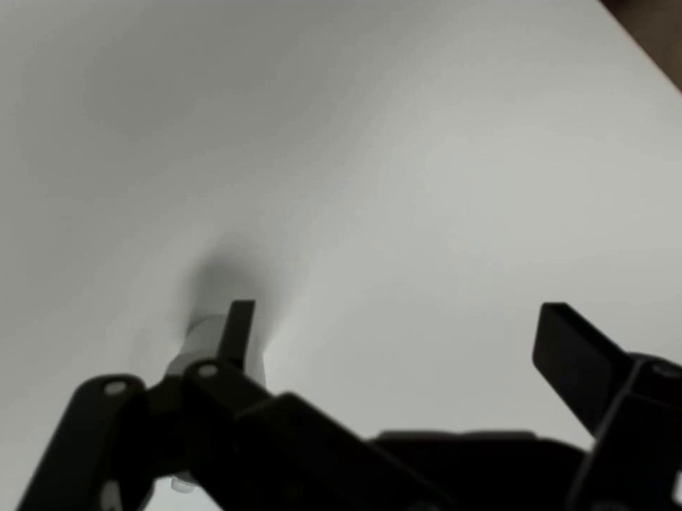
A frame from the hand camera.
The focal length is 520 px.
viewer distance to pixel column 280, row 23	391 millimetres
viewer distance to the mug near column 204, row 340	411 millimetres
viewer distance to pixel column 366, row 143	424 millimetres
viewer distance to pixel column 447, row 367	493 millimetres
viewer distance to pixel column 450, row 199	446 millimetres
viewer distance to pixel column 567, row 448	98 millimetres
